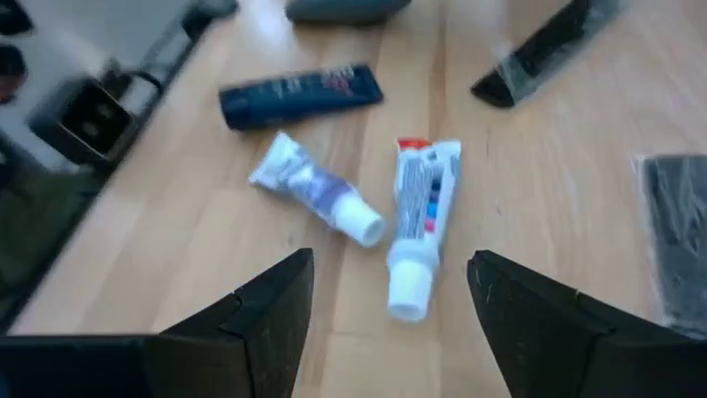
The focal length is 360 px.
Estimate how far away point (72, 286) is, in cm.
20.3
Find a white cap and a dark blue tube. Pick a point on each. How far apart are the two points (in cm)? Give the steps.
White cap: at (411, 274), depth ≈ 14.6 cm
Dark blue tube: at (261, 104), depth ≈ 22.3 cm
Offset in the image plane ≈ 12.1 cm
Depth offset = 22.3 - 14.6 = 7.7 cm
Total distance = √(offset in the image plane² + depth offset²) = √(12.1² + 7.7²) = 14.3 cm
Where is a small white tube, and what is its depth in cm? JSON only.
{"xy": [428, 160], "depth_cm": 18.3}
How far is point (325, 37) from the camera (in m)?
0.293
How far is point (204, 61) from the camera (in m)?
0.317
